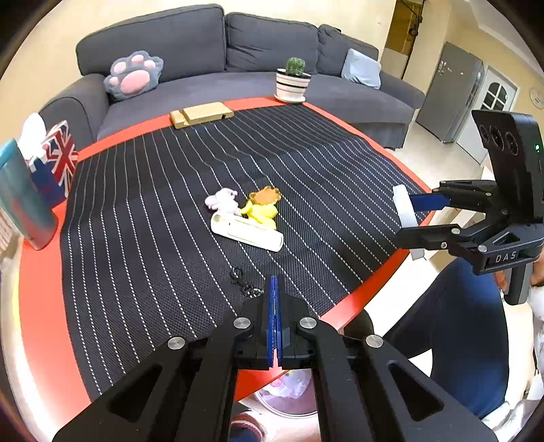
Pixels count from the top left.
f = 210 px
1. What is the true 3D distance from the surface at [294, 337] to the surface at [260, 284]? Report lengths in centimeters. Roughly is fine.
12 centimeters
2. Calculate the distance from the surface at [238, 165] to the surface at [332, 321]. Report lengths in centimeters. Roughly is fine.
22 centimeters
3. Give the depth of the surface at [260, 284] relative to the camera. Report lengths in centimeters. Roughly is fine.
19 centimeters
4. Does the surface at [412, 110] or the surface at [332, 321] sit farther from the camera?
the surface at [412, 110]
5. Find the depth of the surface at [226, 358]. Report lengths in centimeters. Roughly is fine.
6 centimeters
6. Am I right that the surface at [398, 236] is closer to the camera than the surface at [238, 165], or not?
yes
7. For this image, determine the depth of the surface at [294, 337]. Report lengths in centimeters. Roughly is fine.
7 centimeters
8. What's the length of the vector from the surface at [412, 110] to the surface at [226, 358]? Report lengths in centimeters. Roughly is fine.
192 centimeters
